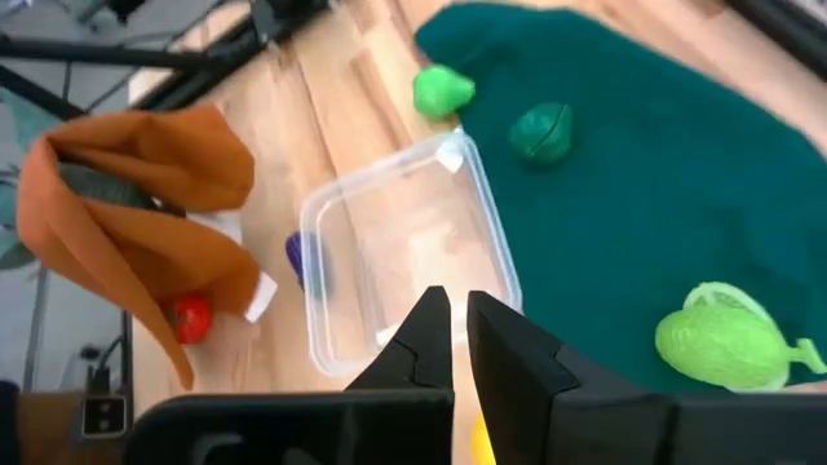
Q1. Lateral avoidance of the dark green cloth at [679, 204]: which direction should the gripper move?
A. right
B. left
A1. B.

Q2. Seen in this image, does the gripper lie right or left of the light green toy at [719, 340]?
A. left
B. right
A2. A.

Q3. Image-space vertical direction needed to move the dark green cloth at [679, 204] onto the light green toy: up or down?
A. down
B. up
A3. A.

